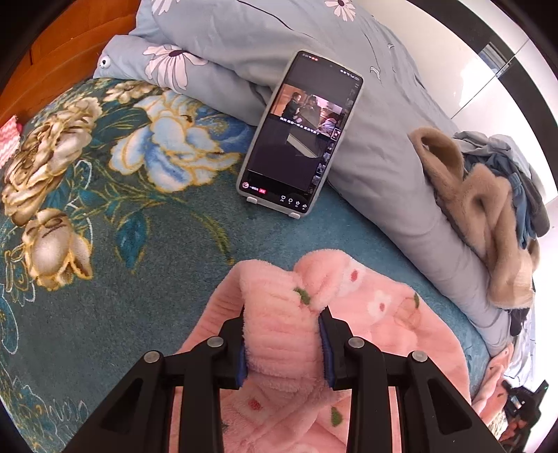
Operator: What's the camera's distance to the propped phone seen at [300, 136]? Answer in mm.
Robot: Estimated at 177 mm.
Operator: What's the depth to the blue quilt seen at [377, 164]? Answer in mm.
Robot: 199 mm.
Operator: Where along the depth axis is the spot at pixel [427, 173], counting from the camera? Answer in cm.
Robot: It's about 25.1 cm away.
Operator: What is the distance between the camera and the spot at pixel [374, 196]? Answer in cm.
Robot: That's 21.0 cm.
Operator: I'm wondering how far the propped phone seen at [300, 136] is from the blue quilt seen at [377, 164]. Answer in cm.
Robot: My estimate is 8.7 cm.
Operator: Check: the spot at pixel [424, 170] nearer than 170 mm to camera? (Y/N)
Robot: N
